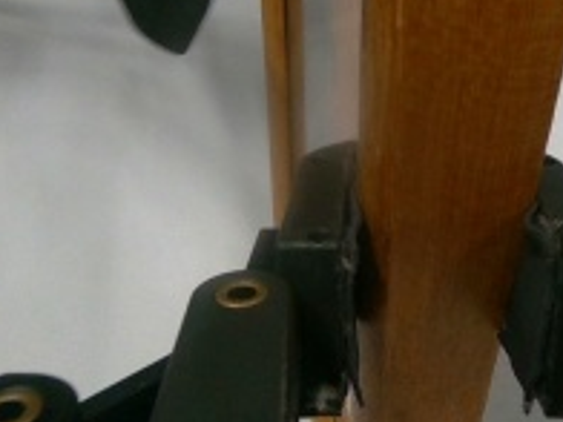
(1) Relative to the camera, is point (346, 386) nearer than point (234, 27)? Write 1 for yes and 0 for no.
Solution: 1
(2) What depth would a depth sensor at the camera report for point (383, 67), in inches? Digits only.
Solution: 2.6
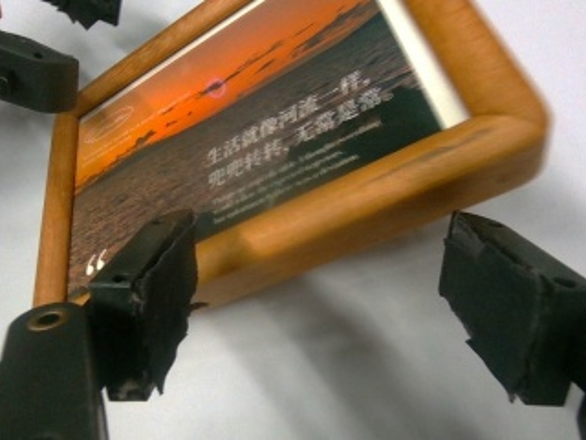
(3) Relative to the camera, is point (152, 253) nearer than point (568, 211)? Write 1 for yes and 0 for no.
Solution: 1
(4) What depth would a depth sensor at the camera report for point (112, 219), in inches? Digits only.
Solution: 5.8
